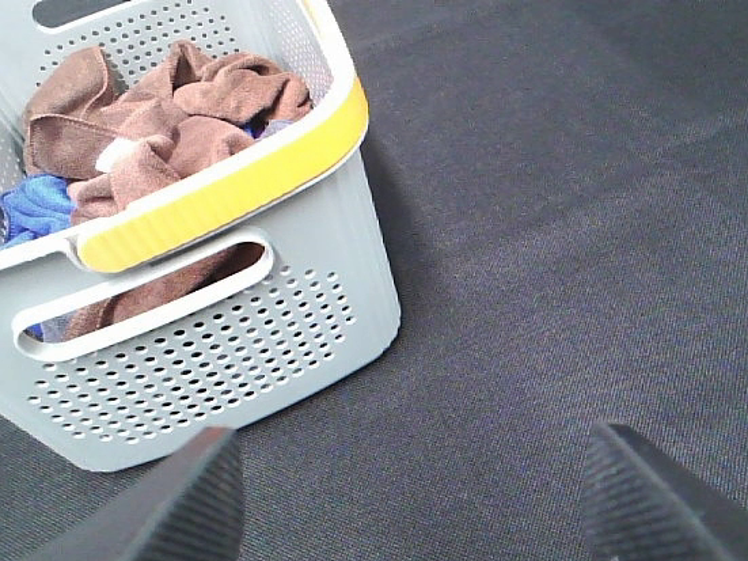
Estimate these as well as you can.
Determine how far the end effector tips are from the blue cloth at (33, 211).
roughly 44.7 cm
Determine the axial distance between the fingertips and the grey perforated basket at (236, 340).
Estimated 23.0 cm.
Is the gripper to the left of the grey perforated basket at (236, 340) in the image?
No
